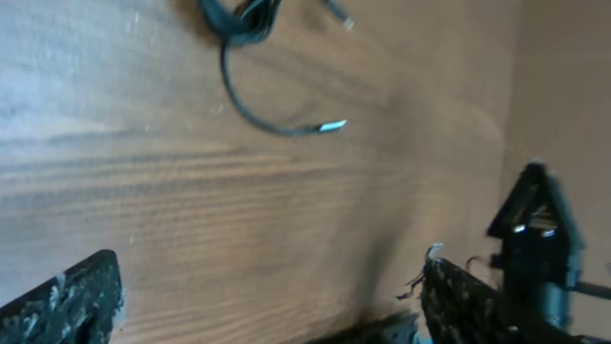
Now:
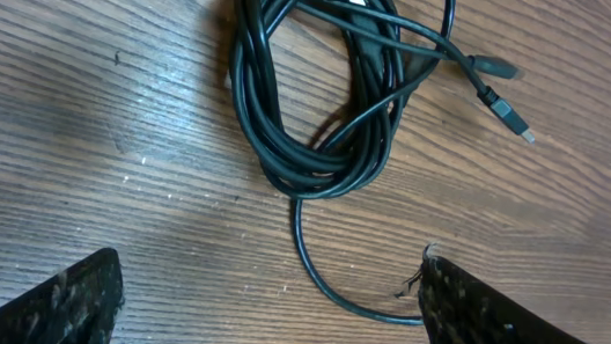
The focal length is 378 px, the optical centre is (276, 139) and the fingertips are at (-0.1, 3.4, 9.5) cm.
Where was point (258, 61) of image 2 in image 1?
out of view
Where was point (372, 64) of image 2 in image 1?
out of view
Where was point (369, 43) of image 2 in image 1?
out of view
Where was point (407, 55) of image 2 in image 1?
out of view
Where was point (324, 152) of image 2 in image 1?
[239, 22]
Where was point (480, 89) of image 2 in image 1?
out of view
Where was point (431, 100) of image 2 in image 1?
[295, 4]
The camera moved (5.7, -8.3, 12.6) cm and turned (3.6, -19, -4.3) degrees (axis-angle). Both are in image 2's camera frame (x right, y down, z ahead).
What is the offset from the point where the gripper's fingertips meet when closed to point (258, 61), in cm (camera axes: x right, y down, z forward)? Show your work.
In image 1: out of view, so can't triangulate
Estimated depth ≈ 14.4 cm
Right of the camera = (x - centre x) · depth / focal length = (258 - 276) · 14.4 / 378 = -0.7 cm
Down from the camera = (y - centre y) · depth / focal length = (61 - 139) · 14.4 / 378 = -3.0 cm
From the fingertips = (right, down, depth) - fingertips = (-0.7, -3.0, 14.4) - (-0.1, 3.4, 9.5) = (-0.6, -6.4, 4.9) cm
Would the fingertips close on that exact spot? no
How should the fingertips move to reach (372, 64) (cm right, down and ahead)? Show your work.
In image 1: out of view, so can't triangulate
Estimated depth ≈ 19.5 cm
Right of the camera = (x - centre x) · depth / focal length = (372 - 276) · 19.5 / 378 = 5.0 cm
Down from the camera = (y - centre y) · depth / focal length = (64 - 139) · 19.5 / 378 = -3.9 cm
From the fingertips = (right, down, depth) - fingertips = (5.0, -3.9, 19.5) - (-0.1, 3.4, 9.5) = (5.1, -7.3, 10.0) cm
Would the fingertips close on that exact spot? no
